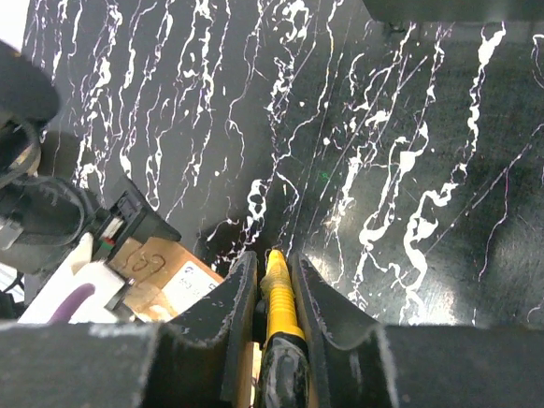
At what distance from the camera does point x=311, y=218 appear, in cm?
I'd say 36.9 cm.

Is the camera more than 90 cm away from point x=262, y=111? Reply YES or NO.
NO

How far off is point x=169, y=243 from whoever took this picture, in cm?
Roughly 34.6 cm from the viewpoint.

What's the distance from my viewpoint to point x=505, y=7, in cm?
It's about 25.5 cm away.

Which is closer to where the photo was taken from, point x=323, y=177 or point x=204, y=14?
Point x=323, y=177 is closer to the camera.

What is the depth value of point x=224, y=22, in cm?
Roughly 43.0 cm from the viewpoint.

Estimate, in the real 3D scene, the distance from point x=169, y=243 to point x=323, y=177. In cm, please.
~16.2 cm

